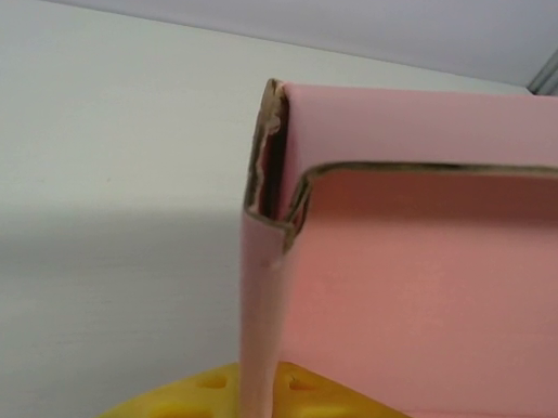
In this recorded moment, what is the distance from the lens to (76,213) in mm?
262

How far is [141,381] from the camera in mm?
205

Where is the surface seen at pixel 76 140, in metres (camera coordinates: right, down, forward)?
(-0.149, -0.051, 0.308)

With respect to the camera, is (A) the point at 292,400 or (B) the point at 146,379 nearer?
(A) the point at 292,400

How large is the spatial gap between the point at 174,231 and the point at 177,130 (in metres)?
0.111

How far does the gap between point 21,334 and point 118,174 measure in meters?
0.130

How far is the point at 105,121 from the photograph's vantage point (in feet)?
1.088

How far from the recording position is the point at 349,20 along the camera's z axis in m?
0.566

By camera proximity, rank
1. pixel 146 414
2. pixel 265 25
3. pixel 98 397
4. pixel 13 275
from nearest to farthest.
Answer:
pixel 146 414 < pixel 98 397 < pixel 13 275 < pixel 265 25

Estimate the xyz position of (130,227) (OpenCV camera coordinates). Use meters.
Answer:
(-0.095, 0.012, 0.268)

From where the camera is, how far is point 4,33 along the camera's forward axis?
1.214 feet

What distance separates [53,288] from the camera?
22.3cm

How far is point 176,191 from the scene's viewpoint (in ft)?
1.000

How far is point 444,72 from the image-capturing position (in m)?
0.661

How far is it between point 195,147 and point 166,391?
288mm

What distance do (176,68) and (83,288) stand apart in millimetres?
263

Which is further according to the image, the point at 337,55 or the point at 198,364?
the point at 337,55

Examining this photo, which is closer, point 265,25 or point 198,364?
point 198,364

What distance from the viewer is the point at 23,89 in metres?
0.327

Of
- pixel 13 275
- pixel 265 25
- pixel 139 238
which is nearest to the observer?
pixel 13 275

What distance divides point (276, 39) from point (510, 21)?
34.7 cm

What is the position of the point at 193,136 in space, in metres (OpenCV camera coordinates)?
(-0.072, -0.060, 0.355)

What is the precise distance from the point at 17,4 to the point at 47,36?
0.192 feet
